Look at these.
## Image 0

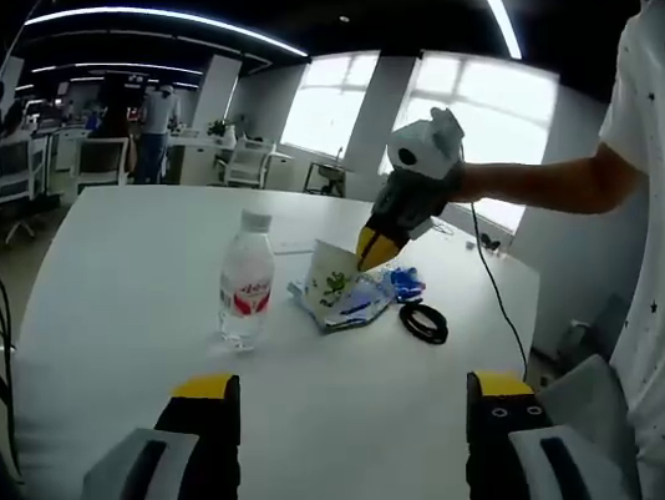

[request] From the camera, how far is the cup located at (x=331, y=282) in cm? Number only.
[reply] 28.9
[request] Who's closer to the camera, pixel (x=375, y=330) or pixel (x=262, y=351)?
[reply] pixel (x=262, y=351)
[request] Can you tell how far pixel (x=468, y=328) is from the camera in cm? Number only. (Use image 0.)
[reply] 50.2
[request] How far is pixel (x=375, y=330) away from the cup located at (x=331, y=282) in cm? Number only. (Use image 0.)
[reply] 18.2
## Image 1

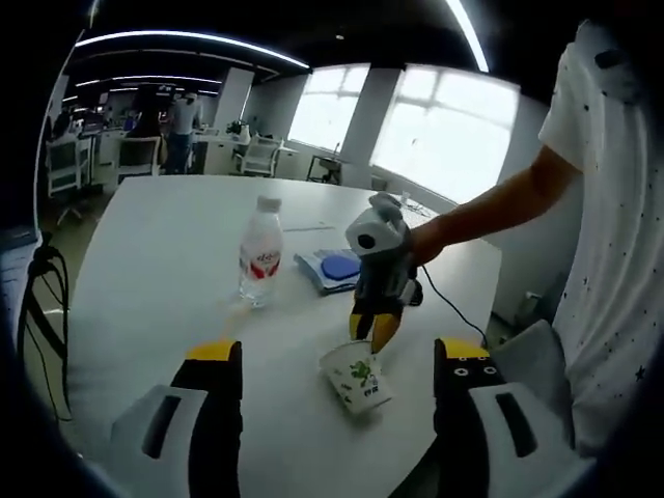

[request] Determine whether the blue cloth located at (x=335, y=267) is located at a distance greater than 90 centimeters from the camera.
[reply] No.
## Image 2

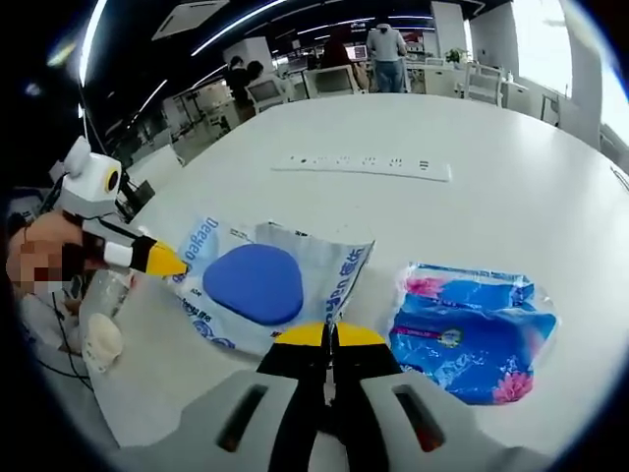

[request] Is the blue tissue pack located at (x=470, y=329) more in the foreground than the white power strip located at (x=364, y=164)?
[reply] Yes.
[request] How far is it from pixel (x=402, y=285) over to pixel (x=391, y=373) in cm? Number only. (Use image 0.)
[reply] 28.0
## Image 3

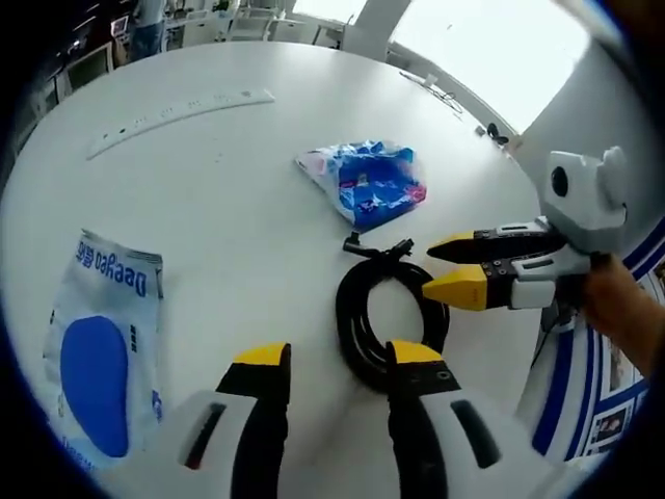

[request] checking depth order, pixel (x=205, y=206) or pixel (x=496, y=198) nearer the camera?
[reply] pixel (x=205, y=206)
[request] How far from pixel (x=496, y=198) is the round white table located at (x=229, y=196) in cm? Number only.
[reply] 52.5
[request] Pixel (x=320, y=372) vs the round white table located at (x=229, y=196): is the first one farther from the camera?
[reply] No.
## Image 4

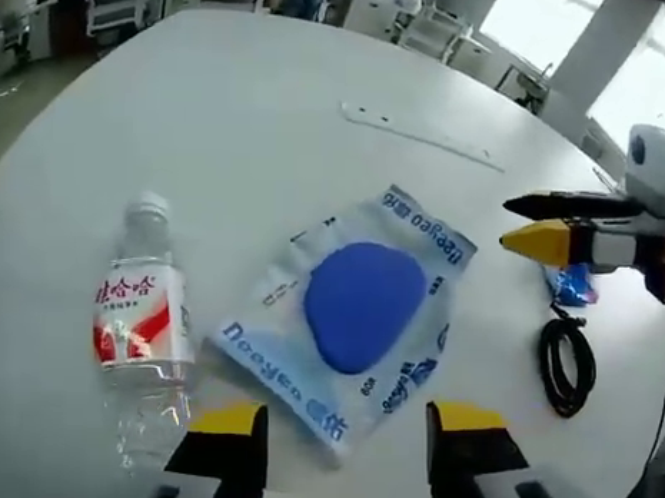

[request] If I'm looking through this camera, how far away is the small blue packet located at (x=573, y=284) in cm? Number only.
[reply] 30.9
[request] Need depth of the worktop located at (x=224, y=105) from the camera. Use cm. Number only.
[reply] 31.7
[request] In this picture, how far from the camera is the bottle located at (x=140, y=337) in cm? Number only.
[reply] 10.8
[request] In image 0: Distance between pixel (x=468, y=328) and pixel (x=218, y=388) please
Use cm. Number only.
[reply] 55.3
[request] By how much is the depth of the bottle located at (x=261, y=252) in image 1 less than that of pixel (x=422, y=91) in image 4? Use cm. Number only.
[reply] 27.4
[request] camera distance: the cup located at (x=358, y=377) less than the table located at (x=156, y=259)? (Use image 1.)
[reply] Yes.
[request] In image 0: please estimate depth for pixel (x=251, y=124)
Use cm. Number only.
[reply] 532.4
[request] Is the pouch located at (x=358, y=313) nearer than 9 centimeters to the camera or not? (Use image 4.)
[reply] No.
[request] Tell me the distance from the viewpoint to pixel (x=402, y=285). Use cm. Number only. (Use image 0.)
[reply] 58.6
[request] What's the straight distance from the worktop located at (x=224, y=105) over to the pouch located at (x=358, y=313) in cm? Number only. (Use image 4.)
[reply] 28.7
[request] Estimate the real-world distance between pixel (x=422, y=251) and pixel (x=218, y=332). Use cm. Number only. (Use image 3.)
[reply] 19.6
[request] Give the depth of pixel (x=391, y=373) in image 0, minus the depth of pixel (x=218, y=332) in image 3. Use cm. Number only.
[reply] 21.7
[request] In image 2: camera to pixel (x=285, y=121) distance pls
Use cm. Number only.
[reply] 59.6
